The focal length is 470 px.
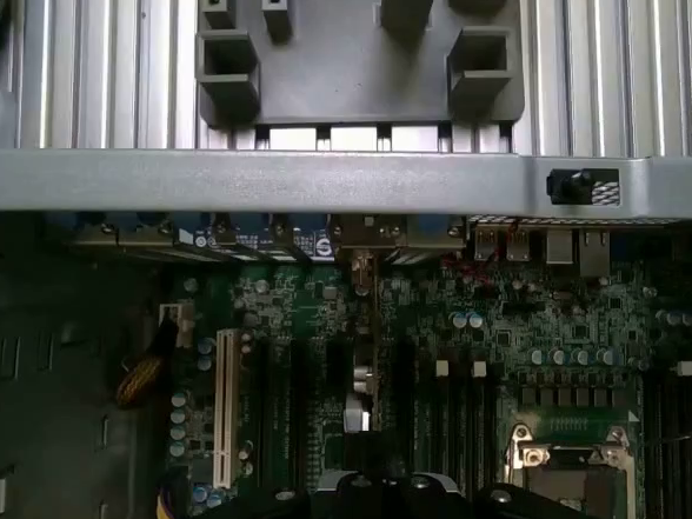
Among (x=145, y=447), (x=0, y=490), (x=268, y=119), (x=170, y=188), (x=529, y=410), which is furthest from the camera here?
(x=268, y=119)

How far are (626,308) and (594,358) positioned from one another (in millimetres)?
36

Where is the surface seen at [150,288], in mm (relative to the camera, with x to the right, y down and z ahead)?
(-110, 17, 258)

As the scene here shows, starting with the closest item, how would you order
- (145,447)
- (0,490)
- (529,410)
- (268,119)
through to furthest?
(0,490)
(145,447)
(529,410)
(268,119)

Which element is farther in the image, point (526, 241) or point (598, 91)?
point (598, 91)

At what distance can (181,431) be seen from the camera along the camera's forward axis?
0.856 ft

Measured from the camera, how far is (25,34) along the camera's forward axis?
0.305 metres

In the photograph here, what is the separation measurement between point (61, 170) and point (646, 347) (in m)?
0.303

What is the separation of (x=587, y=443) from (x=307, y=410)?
163 mm

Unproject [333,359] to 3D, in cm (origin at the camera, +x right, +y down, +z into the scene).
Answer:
(-0.7, 5.8, 26.8)

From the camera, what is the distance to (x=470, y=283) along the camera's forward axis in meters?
0.272

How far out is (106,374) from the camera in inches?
8.27

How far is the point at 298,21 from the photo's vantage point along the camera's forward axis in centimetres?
30.1

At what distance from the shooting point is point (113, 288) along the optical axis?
21.5 cm

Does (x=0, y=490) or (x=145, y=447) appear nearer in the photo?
(x=0, y=490)

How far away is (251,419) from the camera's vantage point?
0.265m

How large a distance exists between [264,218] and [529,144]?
0.218 meters

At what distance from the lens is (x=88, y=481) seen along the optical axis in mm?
194

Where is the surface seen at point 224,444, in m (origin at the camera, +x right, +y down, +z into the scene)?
(-0.068, 0.104, 0.256)

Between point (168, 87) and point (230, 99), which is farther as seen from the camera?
point (168, 87)

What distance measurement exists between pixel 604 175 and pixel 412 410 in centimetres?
18.1

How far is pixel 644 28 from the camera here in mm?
314

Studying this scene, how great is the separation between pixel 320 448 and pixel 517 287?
0.147 metres
